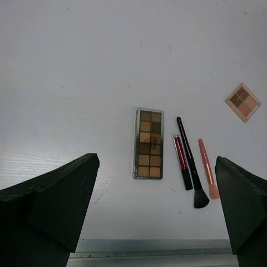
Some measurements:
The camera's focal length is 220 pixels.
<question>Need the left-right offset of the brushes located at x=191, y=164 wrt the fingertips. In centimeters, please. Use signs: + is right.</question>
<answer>5.5</answer>
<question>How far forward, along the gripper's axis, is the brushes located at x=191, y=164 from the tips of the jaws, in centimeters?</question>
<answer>13.7</answer>
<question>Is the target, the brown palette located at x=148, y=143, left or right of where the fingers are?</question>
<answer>left</answer>
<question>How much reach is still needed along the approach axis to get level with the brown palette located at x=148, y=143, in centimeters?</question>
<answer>15.9</answer>
